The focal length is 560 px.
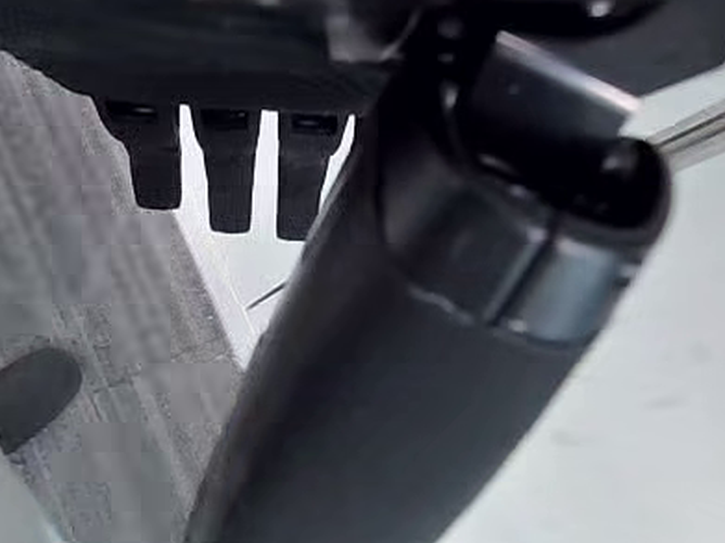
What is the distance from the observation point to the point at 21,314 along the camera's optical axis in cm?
56.5

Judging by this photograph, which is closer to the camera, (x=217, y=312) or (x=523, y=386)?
(x=523, y=386)

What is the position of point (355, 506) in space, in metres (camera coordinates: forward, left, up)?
(0.067, 0.001, -0.027)

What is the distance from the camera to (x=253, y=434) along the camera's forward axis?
0.065 metres

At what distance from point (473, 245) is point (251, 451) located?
3.6 centimetres

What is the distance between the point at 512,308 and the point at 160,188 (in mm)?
114

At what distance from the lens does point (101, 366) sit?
588mm

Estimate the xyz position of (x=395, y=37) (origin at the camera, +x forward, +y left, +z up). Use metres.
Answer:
(0.056, -0.003, 0.024)

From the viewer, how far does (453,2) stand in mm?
52

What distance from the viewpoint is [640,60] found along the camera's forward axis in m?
0.052

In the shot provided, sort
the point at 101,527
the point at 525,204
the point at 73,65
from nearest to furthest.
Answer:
the point at 525,204 → the point at 73,65 → the point at 101,527

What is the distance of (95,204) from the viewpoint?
2.024 ft

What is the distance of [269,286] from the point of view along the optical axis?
18.30 inches

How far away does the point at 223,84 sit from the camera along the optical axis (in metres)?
0.073

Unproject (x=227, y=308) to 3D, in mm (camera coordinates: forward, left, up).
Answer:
(653, 161, -43)

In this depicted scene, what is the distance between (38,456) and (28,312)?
146mm

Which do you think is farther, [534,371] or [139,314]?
[139,314]

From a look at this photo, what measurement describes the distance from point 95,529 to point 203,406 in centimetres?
15.3

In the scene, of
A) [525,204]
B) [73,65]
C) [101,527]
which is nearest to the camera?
[525,204]

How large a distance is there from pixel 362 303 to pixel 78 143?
2.215ft

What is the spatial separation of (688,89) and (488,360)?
0.310 ft

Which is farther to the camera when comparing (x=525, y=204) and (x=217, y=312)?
(x=217, y=312)

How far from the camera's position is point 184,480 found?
60.1 centimetres
